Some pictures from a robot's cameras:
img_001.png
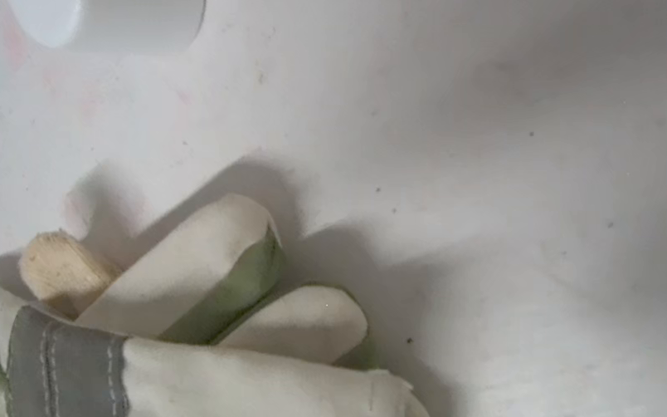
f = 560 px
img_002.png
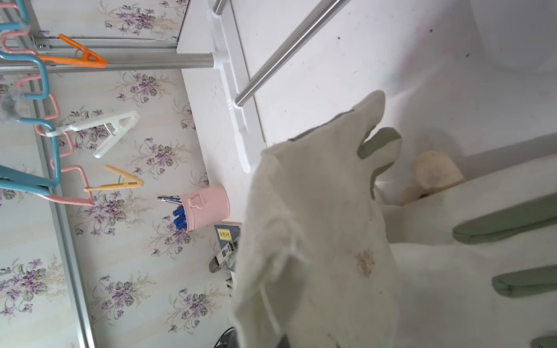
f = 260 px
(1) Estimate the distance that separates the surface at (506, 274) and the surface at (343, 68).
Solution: approximately 22.0 cm
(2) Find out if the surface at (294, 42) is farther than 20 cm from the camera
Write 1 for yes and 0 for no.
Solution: 1
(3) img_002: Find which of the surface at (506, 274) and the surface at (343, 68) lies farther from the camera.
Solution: the surface at (343, 68)
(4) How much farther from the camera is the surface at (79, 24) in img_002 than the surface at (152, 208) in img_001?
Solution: 45.7 cm
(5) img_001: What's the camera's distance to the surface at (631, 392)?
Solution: approximately 13.1 cm
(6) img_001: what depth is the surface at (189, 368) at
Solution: approximately 14.7 cm
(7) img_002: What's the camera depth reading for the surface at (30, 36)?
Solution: approximately 61.1 cm
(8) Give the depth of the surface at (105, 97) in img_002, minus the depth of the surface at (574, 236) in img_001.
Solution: 61.1 cm
